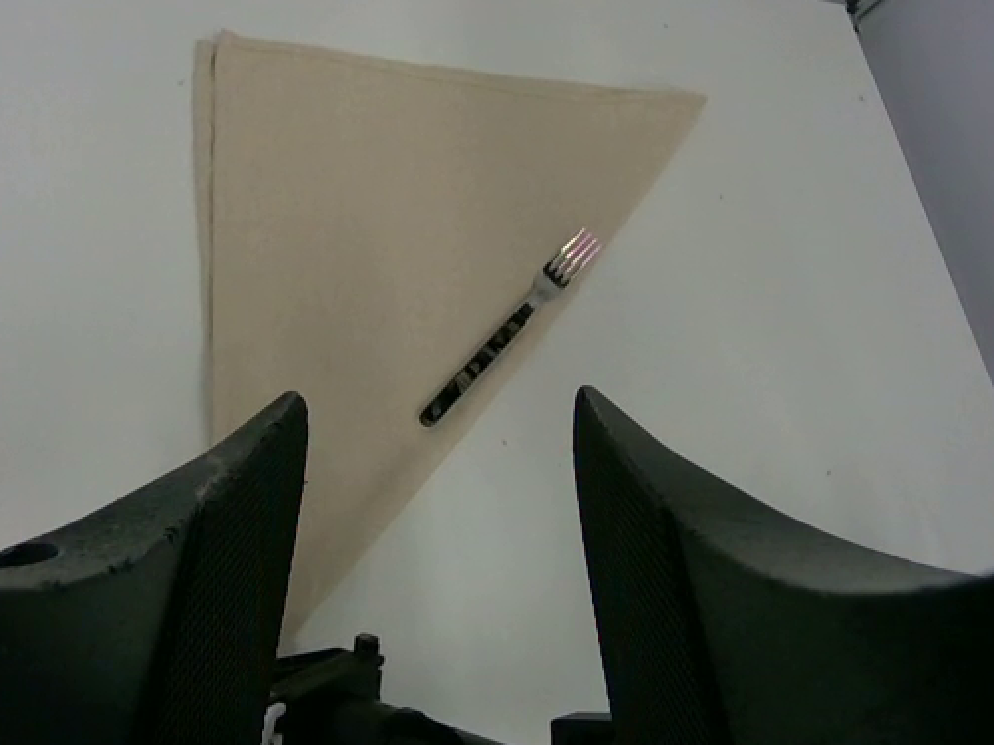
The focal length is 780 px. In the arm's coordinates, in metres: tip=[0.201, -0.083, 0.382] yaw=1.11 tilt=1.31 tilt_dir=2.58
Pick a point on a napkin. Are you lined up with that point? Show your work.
Napkin: at (372, 235)
Going straight down, the gripper lands at: (224, 560)
Offset right in the image ≈ 0.084 m
Offset up in the image ≈ 0.237 m
Image right, in the arm's axes = (cos(yaw), sin(yaw)) = (cos(1.11), sin(1.11)) = (0.445, 0.896)
Image up, in the arm's axes = (-sin(yaw), cos(yaw)) = (-0.896, 0.445)
Move = offset right * image right + offset up * image up = 0.084 * (0.445, 0.896) + 0.237 * (-0.896, 0.445) = (-0.175, 0.181) m
Target = tip + move = (0.201, -0.083) + (-0.175, 0.181) = (0.026, 0.098) m
Distance to move = sqrt((-0.175)^2 + 0.181^2) = 0.252 m
Lined up (within 0.02 m)? 0.252 >= 0.02, so no
